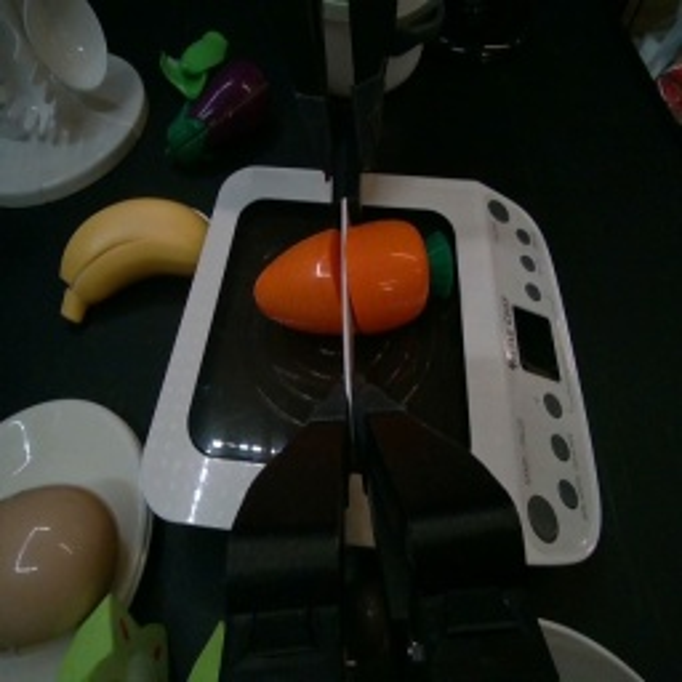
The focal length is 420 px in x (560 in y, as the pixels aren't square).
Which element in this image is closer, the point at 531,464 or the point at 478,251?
the point at 531,464

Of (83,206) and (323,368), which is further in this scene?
(83,206)

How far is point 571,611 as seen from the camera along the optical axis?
19.0cm

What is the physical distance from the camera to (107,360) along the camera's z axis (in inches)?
9.37

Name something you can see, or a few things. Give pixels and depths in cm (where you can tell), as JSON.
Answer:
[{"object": "bowl", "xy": [33, 454], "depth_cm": 19.8}, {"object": "carrot", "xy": [390, 278]}, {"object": "egg", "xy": [41, 547], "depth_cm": 15.1}, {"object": "white scale tray", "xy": [214, 400], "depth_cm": 19.0}]

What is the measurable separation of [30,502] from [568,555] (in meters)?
0.214

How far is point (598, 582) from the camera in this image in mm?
195

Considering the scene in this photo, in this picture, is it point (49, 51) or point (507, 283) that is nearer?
point (507, 283)

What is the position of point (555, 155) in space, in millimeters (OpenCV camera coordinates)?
(176, -117, 342)

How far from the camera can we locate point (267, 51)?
1.346ft

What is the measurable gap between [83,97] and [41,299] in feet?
0.480

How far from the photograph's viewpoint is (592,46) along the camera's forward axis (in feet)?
1.388

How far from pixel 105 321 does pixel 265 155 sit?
15.4 cm

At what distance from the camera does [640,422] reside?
0.233 metres

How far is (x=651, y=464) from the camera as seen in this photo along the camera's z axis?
0.221m

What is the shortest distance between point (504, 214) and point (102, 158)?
0.294 m

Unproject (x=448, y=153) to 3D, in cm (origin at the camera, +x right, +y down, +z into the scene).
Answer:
(8.8, -11.8, 34.4)

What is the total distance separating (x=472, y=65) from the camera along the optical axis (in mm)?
407
